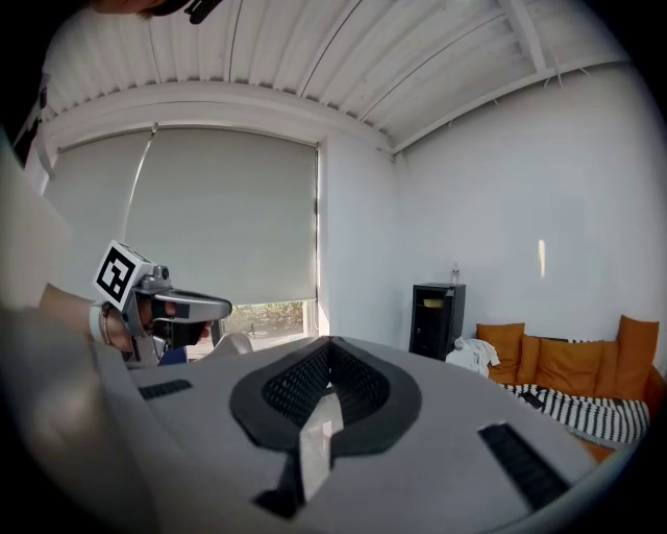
(1) So how far away from us is pixel column 479, row 257 in this picture? Reply in plain English.
Solution: Depth: 1.10 m.
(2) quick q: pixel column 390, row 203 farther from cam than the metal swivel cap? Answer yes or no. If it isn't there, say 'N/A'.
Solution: N/A
(3) What's the camera's distance to the fridge? Reply in plain English. If it isn't there, say 'N/A'.
Solution: The fridge sits about 1.22 m away.
(4) Does pixel column 380, row 281 appear closer to the camera than pixel column 272, row 278 in this picture? Answer yes or no.
Solution: No
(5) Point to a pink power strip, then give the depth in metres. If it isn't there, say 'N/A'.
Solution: N/A
